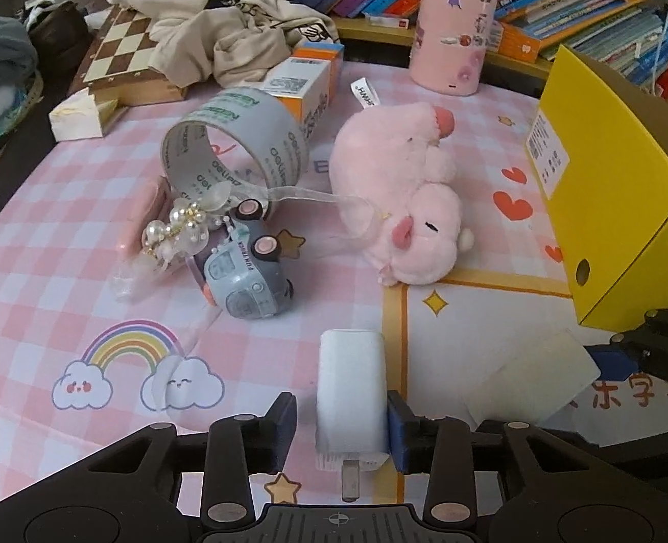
Query: Which is the far one, the white plug charger at pixel (x=351, y=391) or the grey toy car at pixel (x=250, y=276)? Use a full sentence.
Result: Between the white plug charger at pixel (x=351, y=391) and the grey toy car at pixel (x=250, y=276), the one lying at greater depth is the grey toy car.
Query: Can you tell how far the tape roll at pixel (x=240, y=137) is from the camera? Use a full sentence.
Result: Relative to the camera, the tape roll at pixel (x=240, y=137) sits at a depth of 18.3cm.
Query: When you look at this photo, can you tell me which of the two, the pink cylinder at pixel (x=457, y=25) or the surface at (x=334, y=164), is positioned farther away from the camera that took it? Use a full sentence.
Result: Out of the pink cylinder at pixel (x=457, y=25) and the surface at (x=334, y=164), the one further from the camera is the pink cylinder at pixel (x=457, y=25).
Query: From this vantage point, how far off is the chessboard at pixel (x=125, y=53)? Use a full sentence.
Result: Looking through the camera, the chessboard at pixel (x=125, y=53) is about 33.9cm away.
Query: Need depth of the pearl hair clip at pixel (x=176, y=235) from the camera. Use a full sentence.
Result: The distance from the camera to the pearl hair clip at pixel (x=176, y=235) is 18.6cm.
Query: hey which is further back, the orange-white carton at pixel (x=306, y=81) or the surface at (x=67, y=38)
Use a full sentence.
Result: Given the orange-white carton at pixel (x=306, y=81) and the surface at (x=67, y=38), the farther one from the lens is the surface at (x=67, y=38).
Query: Tell me which of the pink plush pig at pixel (x=406, y=196) and the surface at (x=499, y=235) sits nearer to the lens. Use a full sentence.
Result: From the camera's viewpoint, the closer of the pink plush pig at pixel (x=406, y=196) and the surface at (x=499, y=235) is the pink plush pig at pixel (x=406, y=196).
